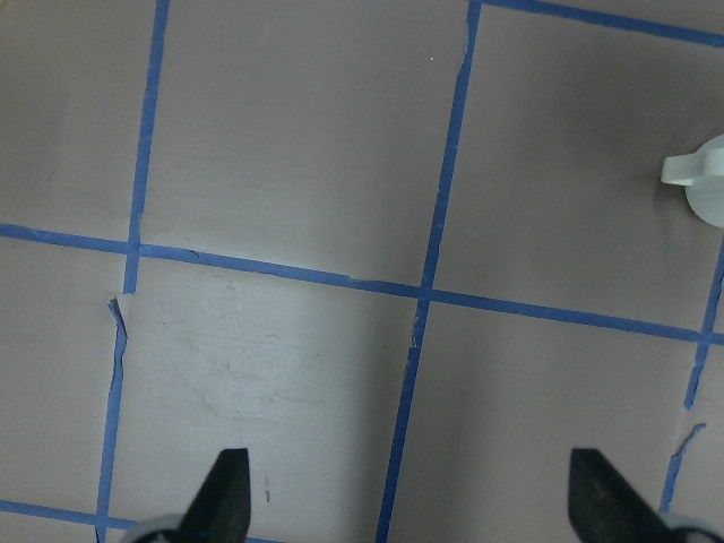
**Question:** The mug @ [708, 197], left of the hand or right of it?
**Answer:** right

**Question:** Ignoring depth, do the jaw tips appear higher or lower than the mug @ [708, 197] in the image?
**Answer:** lower

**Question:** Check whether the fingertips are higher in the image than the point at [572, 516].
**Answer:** yes

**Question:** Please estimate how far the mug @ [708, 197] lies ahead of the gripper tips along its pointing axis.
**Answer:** roughly 0.280 m

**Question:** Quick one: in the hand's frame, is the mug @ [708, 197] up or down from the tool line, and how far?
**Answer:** 0.091 m up

